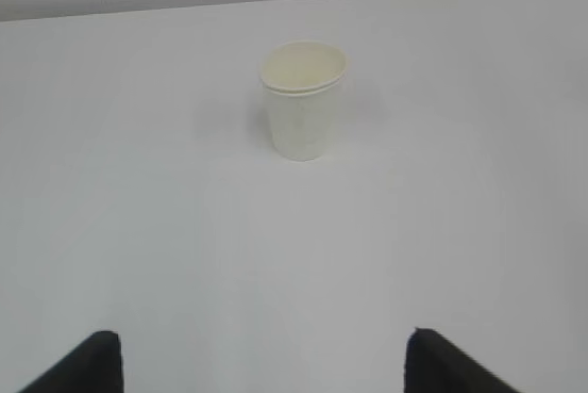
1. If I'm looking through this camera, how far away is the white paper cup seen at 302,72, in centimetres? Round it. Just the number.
48
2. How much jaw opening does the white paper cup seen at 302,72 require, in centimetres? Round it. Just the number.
6
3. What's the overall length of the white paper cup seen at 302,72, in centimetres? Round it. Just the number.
10
